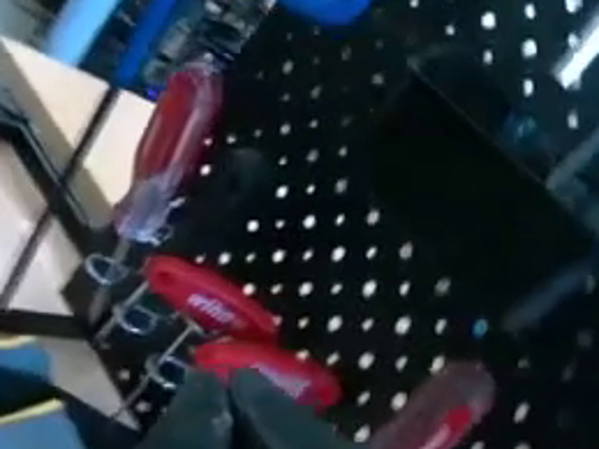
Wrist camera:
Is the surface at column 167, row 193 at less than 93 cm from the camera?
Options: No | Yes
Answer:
Yes
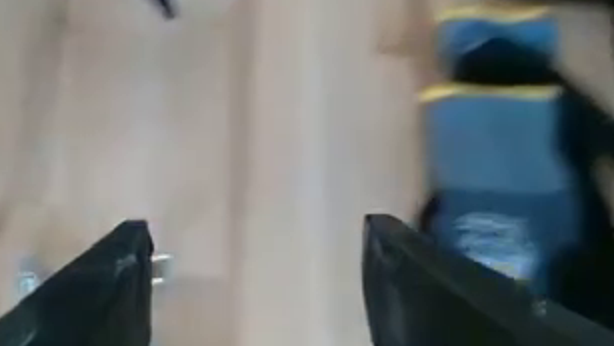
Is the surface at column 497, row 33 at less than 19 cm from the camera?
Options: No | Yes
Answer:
No
